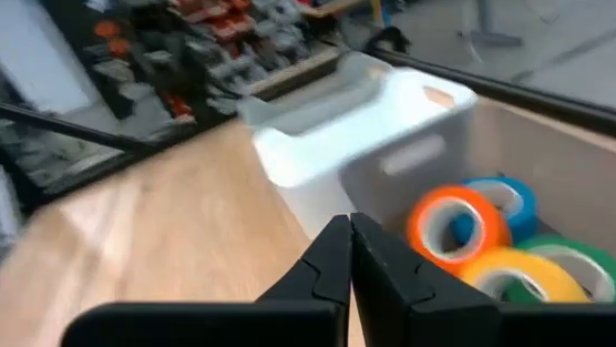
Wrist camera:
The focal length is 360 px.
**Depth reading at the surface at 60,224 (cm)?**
60 cm

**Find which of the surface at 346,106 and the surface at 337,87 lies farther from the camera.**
the surface at 337,87

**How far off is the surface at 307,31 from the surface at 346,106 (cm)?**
209 cm

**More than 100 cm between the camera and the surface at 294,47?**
yes

